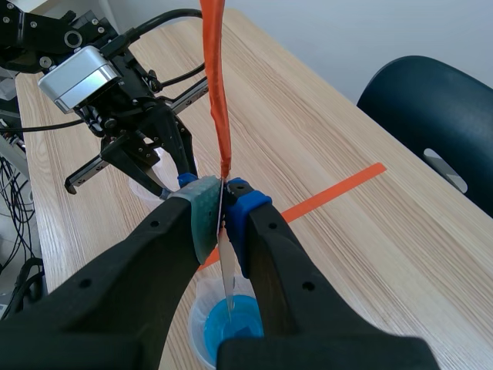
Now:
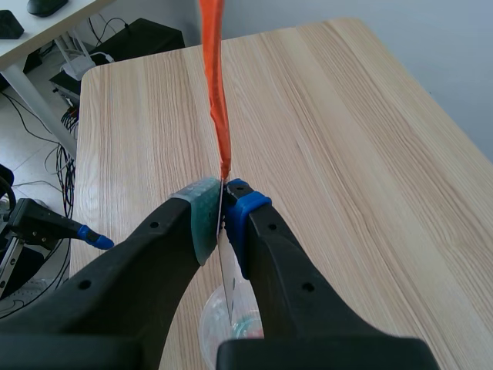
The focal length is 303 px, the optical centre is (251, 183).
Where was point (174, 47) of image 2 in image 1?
hidden
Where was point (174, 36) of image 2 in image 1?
hidden
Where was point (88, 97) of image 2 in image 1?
[24, 92]
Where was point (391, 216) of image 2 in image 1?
[262, 122]
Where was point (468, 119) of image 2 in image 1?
[338, 74]
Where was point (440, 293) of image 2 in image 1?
[295, 156]
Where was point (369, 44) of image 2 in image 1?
[243, 23]
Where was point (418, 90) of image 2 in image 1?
[278, 47]
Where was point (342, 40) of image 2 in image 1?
[223, 24]
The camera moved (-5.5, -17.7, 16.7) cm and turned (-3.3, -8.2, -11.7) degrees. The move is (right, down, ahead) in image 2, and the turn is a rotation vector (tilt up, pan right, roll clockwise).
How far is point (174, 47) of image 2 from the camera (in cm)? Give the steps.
Match in image 1: hidden, so can't triangulate
Estimated depth ≈ 117.5 cm
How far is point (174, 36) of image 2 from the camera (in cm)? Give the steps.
Match in image 1: hidden, so can't triangulate
Estimated depth ≈ 115.3 cm
